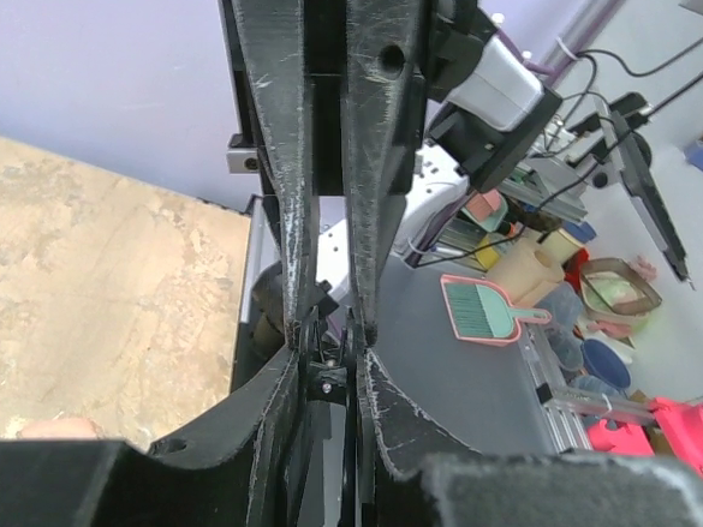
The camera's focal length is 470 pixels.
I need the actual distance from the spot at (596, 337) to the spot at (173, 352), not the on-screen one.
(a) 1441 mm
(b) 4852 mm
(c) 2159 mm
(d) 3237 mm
c

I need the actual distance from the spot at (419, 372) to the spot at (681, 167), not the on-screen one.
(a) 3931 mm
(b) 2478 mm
b

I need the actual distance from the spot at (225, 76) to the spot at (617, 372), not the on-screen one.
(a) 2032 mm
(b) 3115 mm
a

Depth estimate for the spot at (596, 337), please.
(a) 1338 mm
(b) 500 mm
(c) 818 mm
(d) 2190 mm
d

